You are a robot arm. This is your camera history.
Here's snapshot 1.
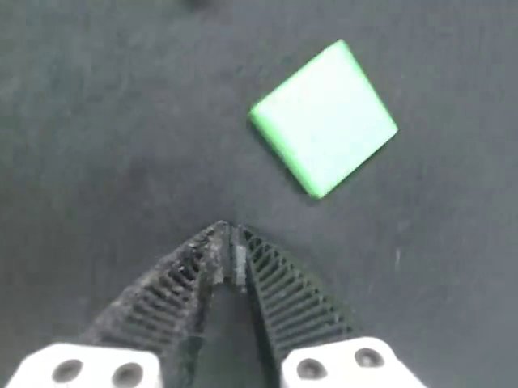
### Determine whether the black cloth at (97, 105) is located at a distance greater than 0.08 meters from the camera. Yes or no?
yes

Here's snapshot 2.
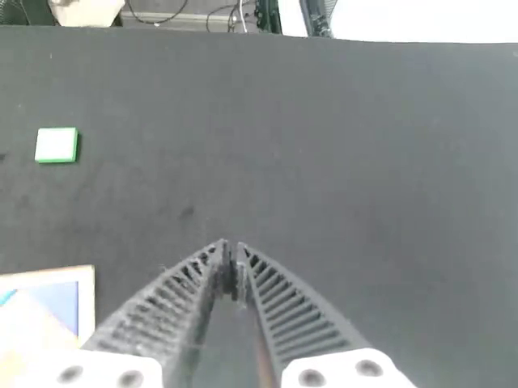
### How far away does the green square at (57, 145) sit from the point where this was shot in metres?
0.365

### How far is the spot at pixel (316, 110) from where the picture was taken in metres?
0.408

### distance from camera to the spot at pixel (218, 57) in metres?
0.415

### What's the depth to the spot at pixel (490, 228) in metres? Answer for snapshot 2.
0.385

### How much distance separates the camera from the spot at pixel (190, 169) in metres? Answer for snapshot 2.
0.373

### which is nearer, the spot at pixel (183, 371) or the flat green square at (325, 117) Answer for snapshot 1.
spot at pixel (183, 371)

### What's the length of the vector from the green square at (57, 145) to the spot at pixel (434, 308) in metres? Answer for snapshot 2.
0.399

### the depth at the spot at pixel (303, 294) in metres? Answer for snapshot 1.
0.096

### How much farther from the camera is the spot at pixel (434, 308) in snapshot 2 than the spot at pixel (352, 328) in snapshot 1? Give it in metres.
0.267

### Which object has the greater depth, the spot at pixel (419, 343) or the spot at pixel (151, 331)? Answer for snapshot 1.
spot at pixel (419, 343)

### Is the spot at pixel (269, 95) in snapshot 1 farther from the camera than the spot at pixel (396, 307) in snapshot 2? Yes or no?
no

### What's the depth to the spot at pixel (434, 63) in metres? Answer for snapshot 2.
0.442

